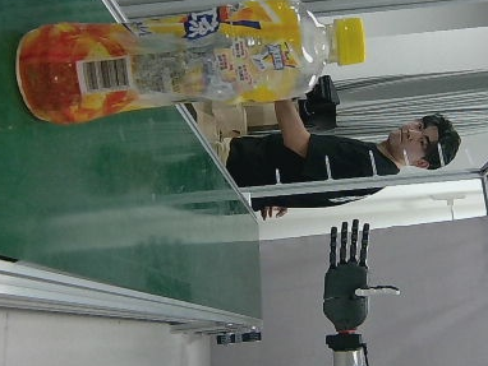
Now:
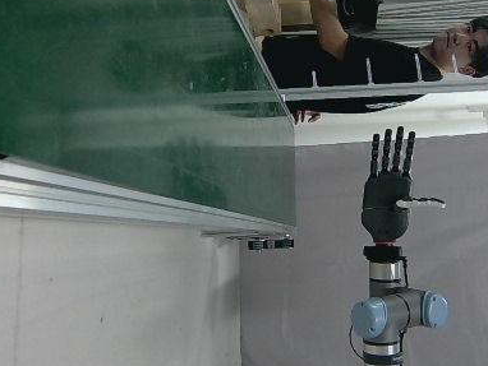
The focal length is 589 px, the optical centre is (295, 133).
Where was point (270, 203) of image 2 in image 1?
[231, 295]
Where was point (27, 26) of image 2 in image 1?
[32, 170]
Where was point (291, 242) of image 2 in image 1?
[258, 335]
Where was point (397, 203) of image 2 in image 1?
[356, 292]
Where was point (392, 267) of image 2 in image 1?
[354, 354]
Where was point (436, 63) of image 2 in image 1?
[392, 157]
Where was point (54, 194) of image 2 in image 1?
[46, 286]
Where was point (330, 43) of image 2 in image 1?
[293, 142]
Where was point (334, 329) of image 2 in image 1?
out of view
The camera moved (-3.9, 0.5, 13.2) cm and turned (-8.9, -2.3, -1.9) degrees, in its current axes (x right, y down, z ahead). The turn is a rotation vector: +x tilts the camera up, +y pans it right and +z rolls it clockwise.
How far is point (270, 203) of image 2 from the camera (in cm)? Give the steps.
In image 1: (231, 295)
Lens distortion: small
With the camera's turn undone = (231, 295) rotated by (8.9, 2.3, 1.9) degrees = (253, 198)
Disparity in x = 253 - 270 = -17 px
Pixels from centre = 253 - 295 = -42 px
Depth = (focal length × move right - pixels from centre × move ahead) / disparity = (589 × (-3.9) - (-42) × 13.2) / (-17) = (-2297.1 - (-554.4)) / (-17) = -1742.7 / (-17) = 102.5 cm
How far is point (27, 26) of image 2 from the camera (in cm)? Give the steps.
In image 1: (32, 170)
Lens distortion: small
With the camera's turn undone = (32, 170) rotated by (8.9, 2.3, 1.9) degrees = (60, 70)
Disparity in y = 70 - 26 = 44 px
Pixels from centre = 70 - 133 = -63 px
Depth = (focal length × move down - pixels from centre × move ahead) / disparity = (589 × 0.5 - (-63) × 13.2) / 44 = (294.5 - (-831.6)) / 44 = 1126.1 / 44 = 25.6 cm
